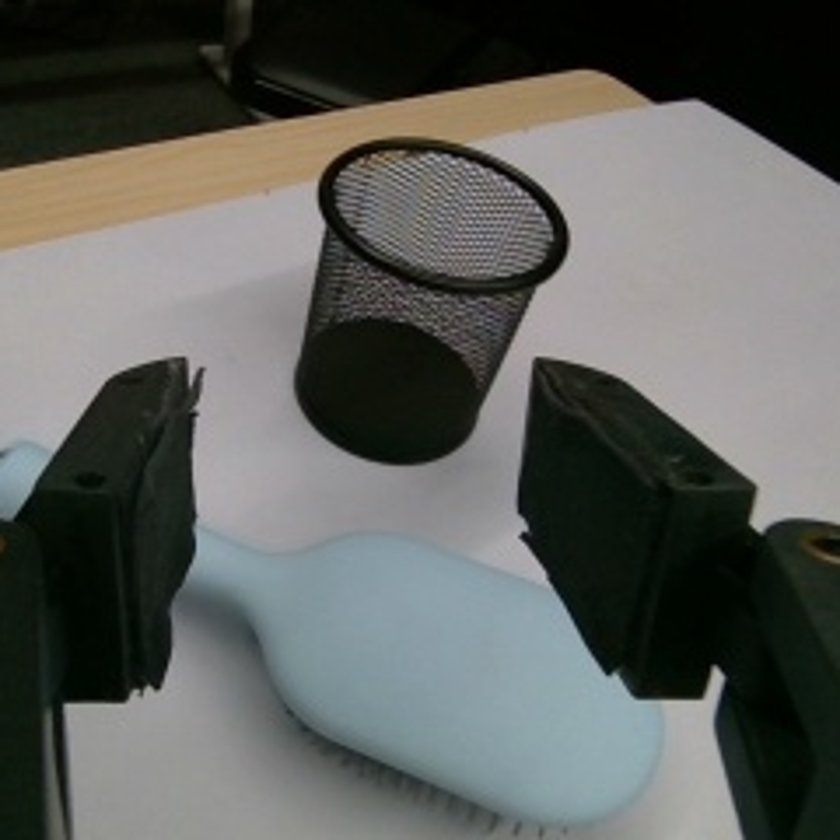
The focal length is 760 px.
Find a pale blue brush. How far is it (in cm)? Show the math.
Position in the image: (428, 656)
Opposite edges: (378, 757), (464, 562)
Size in the image = sqrt((464 - 378)**2 + (757 - 562)**2) = 213 px
Real size ~ 6.5 cm
Distance = focal length * real size / size in the image = 760 * 6.5 / 213 = 23.2 cm
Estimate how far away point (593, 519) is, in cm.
8.9
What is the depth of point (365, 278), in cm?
25.4
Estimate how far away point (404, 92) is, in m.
1.000
